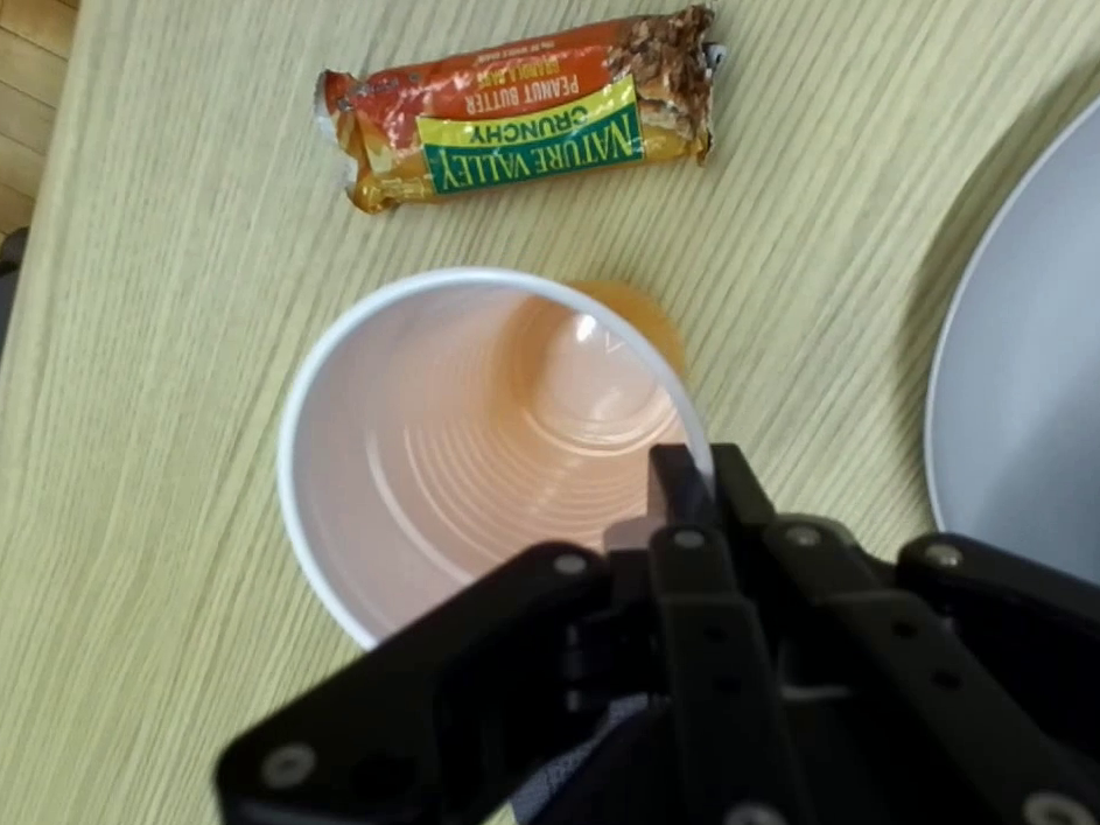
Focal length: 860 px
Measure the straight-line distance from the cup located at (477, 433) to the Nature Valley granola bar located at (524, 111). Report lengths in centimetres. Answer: 10.0 cm
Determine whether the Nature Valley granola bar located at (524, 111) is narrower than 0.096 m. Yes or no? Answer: Yes
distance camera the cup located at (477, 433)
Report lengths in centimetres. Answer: 24.5 cm
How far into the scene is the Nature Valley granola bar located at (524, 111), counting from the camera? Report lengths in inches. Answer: 10.3 in
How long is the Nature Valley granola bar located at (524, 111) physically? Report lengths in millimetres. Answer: 118 mm
